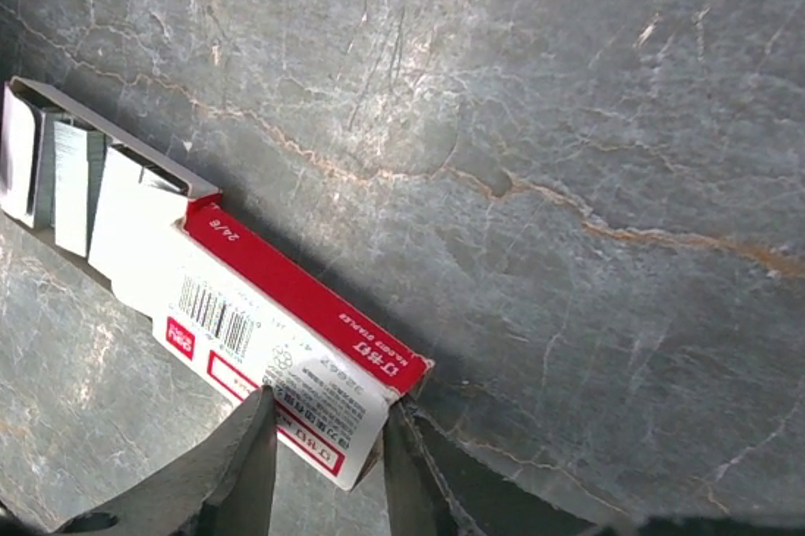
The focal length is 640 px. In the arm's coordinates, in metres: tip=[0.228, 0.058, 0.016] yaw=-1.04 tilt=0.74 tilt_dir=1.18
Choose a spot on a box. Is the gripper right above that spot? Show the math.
Box: pixel (254, 324)
Going straight down, the gripper lands at: (328, 401)
Gap right in the image ≈ -0.014 m
Gap up in the image ≈ 0.019 m
Image right, in the arm's axes = (cos(yaw), sin(yaw)) = (cos(-1.04), sin(-1.04)) = (0.506, -0.862)
Image up, in the arm's axes = (-sin(yaw), cos(yaw)) = (0.862, 0.506)
Move = gap right × image right + gap up × image up = -0.014 × (0.506, -0.862) + 0.019 × (0.862, 0.506) = (0.009, 0.022) m
New position = tip + move = (0.228, 0.058) + (0.009, 0.022) = (0.237, 0.080) m
Distance to move = √(0.009² + 0.022²) = 0.024 m
Lined up (within 0.02 m)? 0.024 ≥ 0.02, so no
